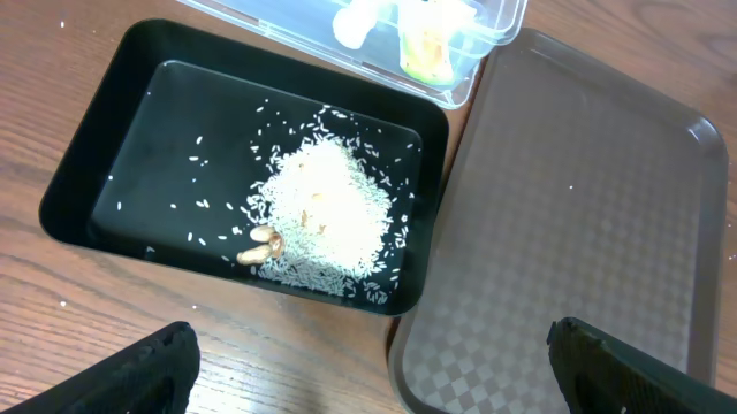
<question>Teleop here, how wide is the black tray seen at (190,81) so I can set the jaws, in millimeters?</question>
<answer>Close to 189 millimeters.</answer>
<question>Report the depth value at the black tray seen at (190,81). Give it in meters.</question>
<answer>Maybe 0.328 meters.</answer>
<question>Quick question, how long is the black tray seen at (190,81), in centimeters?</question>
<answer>27.2 centimeters or so.</answer>
